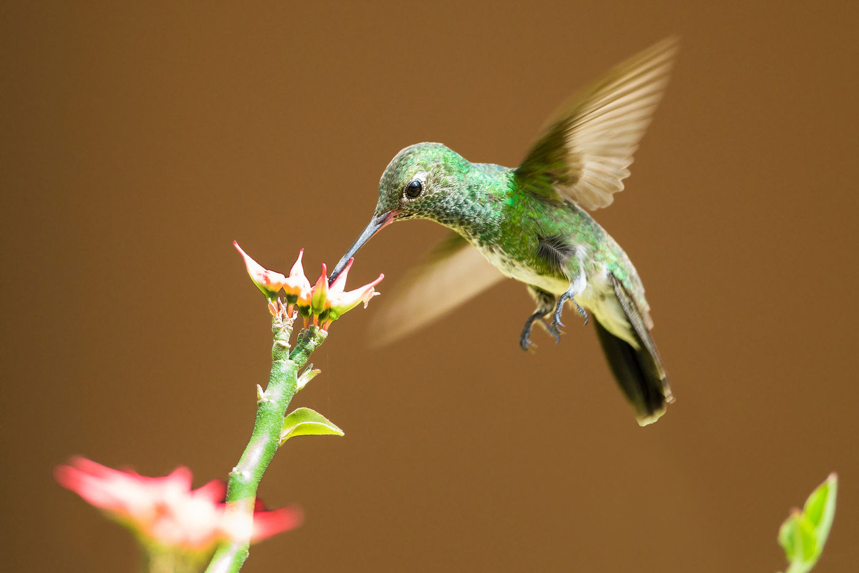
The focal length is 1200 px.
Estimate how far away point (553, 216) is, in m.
0.319
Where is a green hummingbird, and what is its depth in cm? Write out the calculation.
Position in the image: (540, 227)
Edges: (386, 337), (674, 51)
Span in pixels = √((674 - 386)² + (337 - 51)²) = 406 px
Physical span ≈ 10.6 cm
Distance from the camera = focal length · physical span / span in pixels = 1200 · 10.6 / 406 = 31.3 cm
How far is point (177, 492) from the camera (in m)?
0.190
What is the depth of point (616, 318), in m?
0.330
